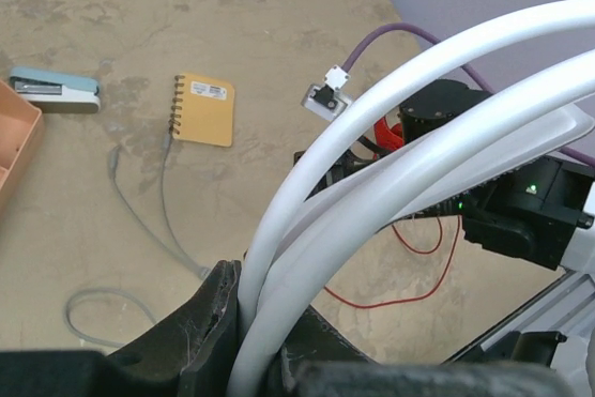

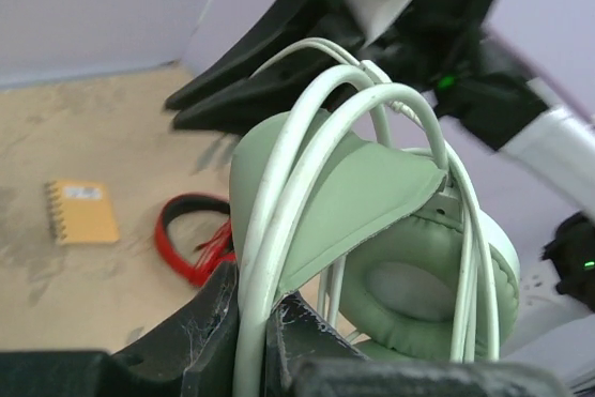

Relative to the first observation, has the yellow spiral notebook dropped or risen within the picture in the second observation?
dropped
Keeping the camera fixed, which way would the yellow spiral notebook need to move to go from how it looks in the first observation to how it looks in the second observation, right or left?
left
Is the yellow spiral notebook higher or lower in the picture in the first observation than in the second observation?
higher
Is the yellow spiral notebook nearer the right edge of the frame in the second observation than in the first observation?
no
